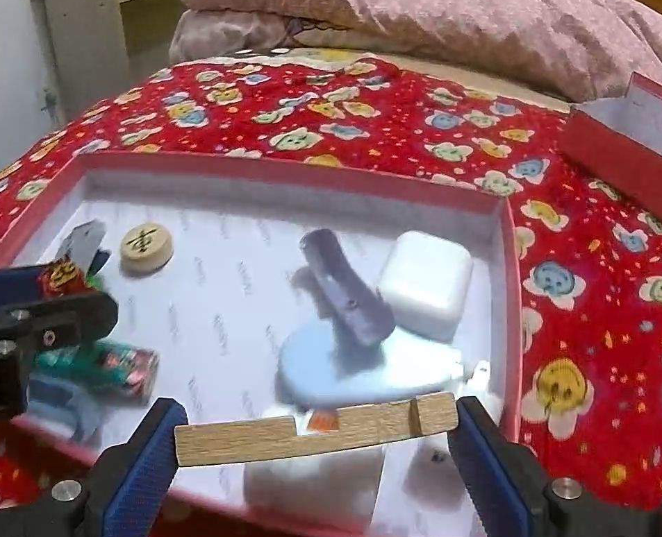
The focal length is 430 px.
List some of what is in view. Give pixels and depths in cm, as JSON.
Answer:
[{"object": "white jar", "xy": [312, 481], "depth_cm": 11.9}, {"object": "notched wooden strip", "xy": [250, 440], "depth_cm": 10.1}]

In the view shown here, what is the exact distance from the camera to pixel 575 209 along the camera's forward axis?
0.886 ft

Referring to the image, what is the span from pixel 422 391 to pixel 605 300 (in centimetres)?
12.8

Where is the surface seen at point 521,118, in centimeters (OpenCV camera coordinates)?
(20.4, -16.2, 40.7)

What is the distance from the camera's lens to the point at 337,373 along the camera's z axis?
169 mm

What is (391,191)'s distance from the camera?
0.229 m

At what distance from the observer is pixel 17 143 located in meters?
1.142

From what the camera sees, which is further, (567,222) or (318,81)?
(318,81)

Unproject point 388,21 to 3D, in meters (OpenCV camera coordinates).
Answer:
(0.093, -0.393, 0.592)

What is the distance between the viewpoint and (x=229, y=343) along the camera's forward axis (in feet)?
0.635

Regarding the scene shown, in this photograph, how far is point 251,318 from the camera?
0.202 m

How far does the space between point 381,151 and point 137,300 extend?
0.686ft

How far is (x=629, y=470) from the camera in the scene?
0.136 m

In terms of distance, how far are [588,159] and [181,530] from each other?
0.399 meters

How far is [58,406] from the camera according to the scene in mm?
163

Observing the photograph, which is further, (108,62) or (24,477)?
(108,62)

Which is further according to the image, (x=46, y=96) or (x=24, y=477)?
(x=46, y=96)

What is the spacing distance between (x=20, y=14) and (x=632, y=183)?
163.6 centimetres
